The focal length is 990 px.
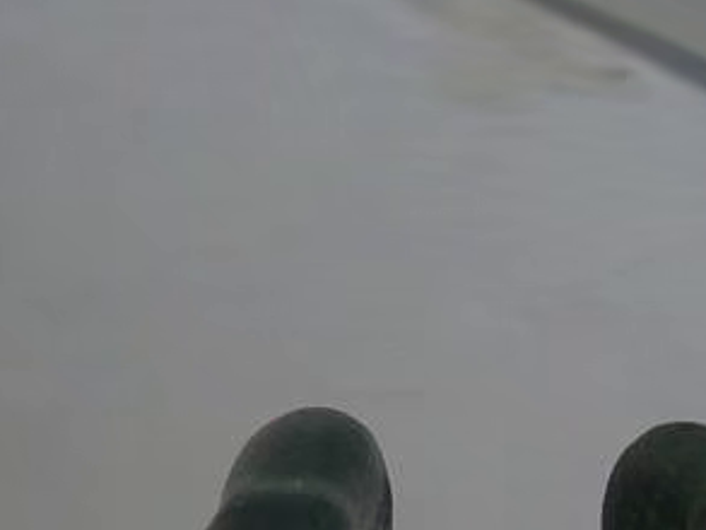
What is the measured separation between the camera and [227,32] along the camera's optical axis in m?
0.454

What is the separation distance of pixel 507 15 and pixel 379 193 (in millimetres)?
99

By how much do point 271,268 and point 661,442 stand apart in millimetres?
401

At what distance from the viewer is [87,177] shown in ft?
1.635

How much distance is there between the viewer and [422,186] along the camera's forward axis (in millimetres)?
456

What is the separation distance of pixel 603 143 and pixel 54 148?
263 millimetres

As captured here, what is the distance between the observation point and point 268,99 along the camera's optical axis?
1.510 ft

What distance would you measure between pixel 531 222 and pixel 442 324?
68 mm

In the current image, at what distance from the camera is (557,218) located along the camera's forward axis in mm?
445

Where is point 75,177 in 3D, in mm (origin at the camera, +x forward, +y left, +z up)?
(500, 135, 42)

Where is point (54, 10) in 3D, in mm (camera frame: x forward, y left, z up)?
(471, 135, 114)

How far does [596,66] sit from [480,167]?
0.220ft

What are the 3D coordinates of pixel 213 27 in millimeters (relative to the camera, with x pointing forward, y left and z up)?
(455, 61, 104)

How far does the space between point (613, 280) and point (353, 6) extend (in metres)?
0.169

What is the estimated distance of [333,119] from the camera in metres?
0.455

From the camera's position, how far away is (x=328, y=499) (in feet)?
0.256

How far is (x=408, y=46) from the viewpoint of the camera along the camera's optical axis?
43.5cm

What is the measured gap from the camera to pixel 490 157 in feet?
1.454
